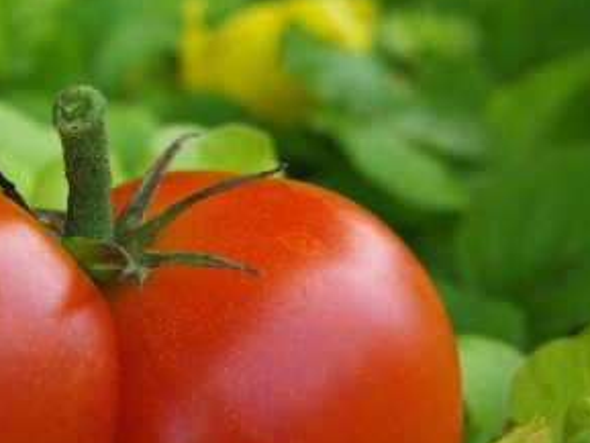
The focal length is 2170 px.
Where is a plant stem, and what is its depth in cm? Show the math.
Position in the image: (84, 162)
Edge pixels: (78, 84), (92, 237)
Apparent size = √((92 − 78)² + (237 − 84)²) = 154 px
Real size ≈ 1.3 cm
Distance = focal length × real size ÷ apparent size = 2170 × 1.3 ÷ 154 = 18.3 cm
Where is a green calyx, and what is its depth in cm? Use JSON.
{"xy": [92, 199], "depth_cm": 18.6}
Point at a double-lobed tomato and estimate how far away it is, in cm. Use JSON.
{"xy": [50, 384], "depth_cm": 17.1}
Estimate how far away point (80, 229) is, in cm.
18.6
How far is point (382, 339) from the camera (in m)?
0.18
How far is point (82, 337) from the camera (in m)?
0.17
